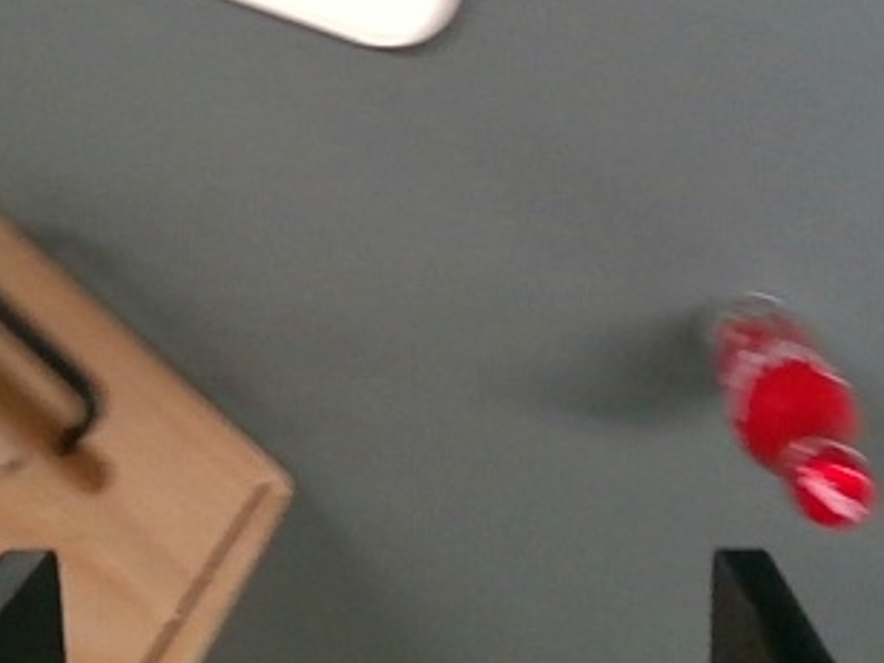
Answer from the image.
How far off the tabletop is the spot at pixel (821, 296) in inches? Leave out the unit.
0.0
